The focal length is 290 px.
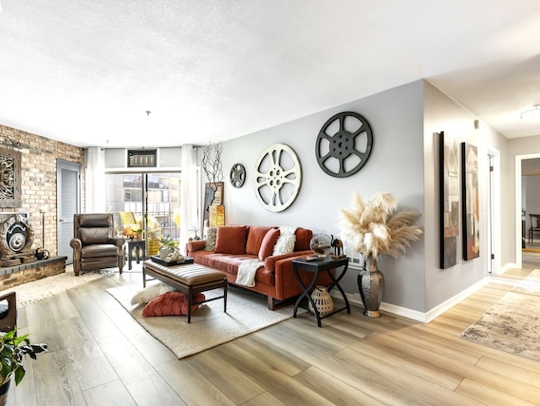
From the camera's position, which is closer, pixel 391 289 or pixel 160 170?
pixel 391 289

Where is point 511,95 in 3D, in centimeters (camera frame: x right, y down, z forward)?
(295, -131, 367)

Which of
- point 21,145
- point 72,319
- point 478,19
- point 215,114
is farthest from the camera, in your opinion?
point 21,145

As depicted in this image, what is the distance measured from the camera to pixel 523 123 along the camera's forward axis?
15.8 feet

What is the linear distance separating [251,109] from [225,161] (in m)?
2.11

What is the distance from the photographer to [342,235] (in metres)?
3.50

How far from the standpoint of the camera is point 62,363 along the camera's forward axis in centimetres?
230

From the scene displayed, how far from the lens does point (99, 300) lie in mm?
3802

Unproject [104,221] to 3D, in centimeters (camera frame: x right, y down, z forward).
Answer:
(-330, 36, 577)

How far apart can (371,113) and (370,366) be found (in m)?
2.74

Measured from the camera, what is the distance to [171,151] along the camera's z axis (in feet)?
21.9

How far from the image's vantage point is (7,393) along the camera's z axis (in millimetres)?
1722

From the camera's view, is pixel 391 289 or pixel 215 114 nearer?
pixel 391 289

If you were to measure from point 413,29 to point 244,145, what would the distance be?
3.68m

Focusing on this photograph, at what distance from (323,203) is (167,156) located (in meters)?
4.12

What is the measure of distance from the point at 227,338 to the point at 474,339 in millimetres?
2304

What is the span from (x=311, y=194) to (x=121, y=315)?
291 centimetres

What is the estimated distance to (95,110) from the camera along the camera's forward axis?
406 cm

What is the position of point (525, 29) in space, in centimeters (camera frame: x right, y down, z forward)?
(200, -135, 235)

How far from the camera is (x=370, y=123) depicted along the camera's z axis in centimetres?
363

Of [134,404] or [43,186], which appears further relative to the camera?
[43,186]

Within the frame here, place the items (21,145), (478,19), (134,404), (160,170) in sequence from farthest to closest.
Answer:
(160,170), (21,145), (478,19), (134,404)

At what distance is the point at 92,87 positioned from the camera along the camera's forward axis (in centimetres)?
328
